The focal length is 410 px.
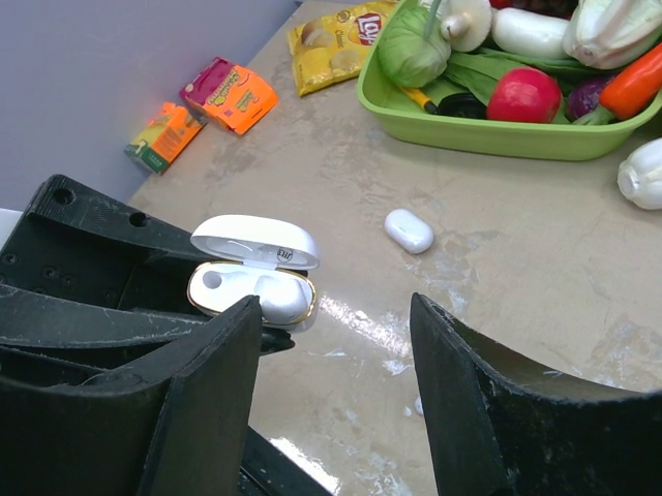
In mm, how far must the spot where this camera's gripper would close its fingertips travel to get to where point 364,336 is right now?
327

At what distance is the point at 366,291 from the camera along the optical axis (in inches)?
19.31

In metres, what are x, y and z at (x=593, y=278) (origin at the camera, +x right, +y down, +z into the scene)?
(0.266, 0.025, 0.422)

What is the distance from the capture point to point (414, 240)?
0.478 metres

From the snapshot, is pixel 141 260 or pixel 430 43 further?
pixel 430 43

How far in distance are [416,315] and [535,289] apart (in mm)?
349

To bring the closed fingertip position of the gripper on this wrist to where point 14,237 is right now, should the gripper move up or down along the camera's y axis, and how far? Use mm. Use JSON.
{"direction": "up", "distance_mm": 25}

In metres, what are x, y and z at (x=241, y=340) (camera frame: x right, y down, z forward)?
(-0.028, 0.024, 0.115)

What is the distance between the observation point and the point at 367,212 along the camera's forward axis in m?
0.544

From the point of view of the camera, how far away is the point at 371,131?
24.02 inches

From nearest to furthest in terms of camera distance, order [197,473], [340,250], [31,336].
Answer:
[197,473] → [31,336] → [340,250]

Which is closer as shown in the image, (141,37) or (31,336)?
(31,336)

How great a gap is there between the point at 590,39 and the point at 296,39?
493 millimetres

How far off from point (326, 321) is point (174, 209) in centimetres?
34.1

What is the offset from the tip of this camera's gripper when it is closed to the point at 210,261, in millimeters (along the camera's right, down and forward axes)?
(-53, -15, 21)

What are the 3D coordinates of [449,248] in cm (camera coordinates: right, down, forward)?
(13.1, -0.7, 48.5)

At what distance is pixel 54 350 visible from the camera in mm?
158

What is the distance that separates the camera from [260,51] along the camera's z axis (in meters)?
0.811

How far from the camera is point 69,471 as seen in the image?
4.8 cm

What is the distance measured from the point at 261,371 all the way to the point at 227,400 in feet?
1.311

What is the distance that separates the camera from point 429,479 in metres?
0.381

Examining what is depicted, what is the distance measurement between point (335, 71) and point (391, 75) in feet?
0.440

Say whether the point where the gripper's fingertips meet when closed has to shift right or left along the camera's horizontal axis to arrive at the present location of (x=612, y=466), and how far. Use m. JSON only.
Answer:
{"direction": "right", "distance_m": 0.031}

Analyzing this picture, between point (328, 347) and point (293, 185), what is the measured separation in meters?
0.256

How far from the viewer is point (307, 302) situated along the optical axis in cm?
16.1

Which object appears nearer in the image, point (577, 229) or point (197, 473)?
point (197, 473)

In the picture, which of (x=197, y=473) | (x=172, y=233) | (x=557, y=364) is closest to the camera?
(x=197, y=473)
